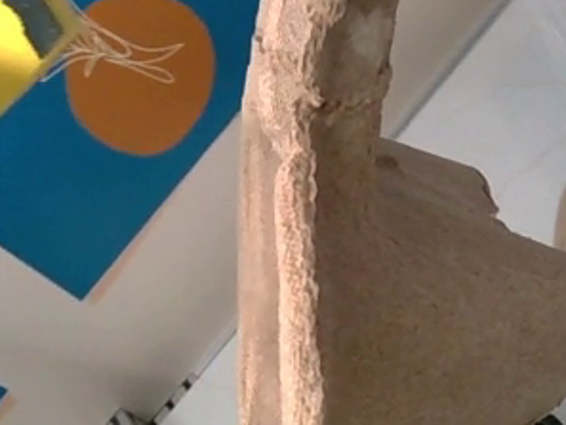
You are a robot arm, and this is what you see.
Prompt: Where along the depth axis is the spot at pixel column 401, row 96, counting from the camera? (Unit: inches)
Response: 36.9

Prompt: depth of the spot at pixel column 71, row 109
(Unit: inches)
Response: 29.4

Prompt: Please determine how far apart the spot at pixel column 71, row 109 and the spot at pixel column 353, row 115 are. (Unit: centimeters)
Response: 70.6

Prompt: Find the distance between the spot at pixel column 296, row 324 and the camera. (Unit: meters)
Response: 0.077

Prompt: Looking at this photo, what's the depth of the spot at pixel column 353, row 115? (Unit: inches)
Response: 3.1

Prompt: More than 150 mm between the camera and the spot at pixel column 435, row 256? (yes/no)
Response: no

